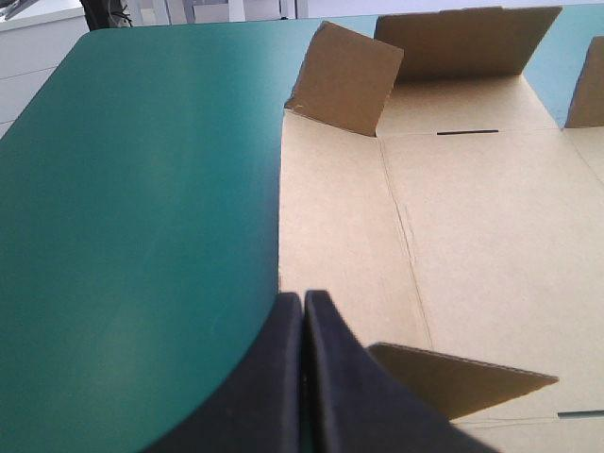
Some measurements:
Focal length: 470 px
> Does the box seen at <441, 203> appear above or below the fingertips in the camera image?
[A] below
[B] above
[B] above
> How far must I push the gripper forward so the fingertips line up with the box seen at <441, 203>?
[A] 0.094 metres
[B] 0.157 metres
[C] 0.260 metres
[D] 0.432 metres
[C] 0.260 metres
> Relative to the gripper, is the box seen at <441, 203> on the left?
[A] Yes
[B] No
[B] No
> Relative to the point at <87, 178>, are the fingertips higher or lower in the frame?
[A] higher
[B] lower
[B] lower
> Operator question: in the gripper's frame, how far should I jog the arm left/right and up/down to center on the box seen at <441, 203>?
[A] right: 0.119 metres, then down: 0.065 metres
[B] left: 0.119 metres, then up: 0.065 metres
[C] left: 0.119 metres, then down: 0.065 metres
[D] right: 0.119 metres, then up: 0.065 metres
[A] right: 0.119 metres, then down: 0.065 metres
